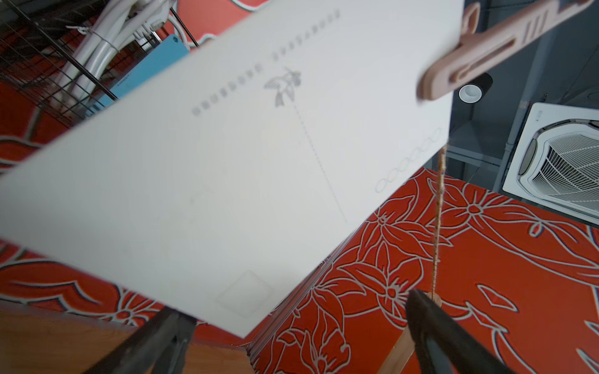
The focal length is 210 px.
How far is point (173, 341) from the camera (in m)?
0.082
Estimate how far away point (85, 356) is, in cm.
32.9
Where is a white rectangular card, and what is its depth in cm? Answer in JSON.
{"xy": [200, 194], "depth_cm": 6.1}
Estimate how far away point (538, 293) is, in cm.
53.7
